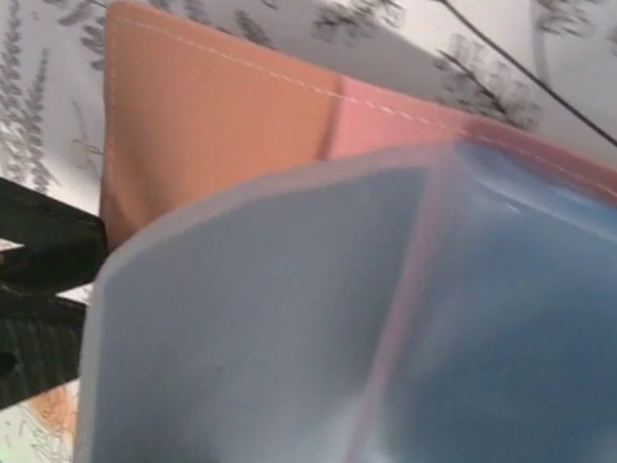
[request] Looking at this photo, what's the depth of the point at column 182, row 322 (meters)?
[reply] 0.082 meters.
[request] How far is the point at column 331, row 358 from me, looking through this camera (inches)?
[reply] 4.1 inches.
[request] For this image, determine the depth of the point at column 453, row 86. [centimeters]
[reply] 10.1 centimeters.
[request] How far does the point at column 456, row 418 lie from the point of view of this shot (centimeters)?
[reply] 10.2 centimeters.
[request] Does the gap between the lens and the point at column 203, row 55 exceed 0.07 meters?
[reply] Yep.
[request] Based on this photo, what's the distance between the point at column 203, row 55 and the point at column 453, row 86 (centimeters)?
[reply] 5.6 centimeters.
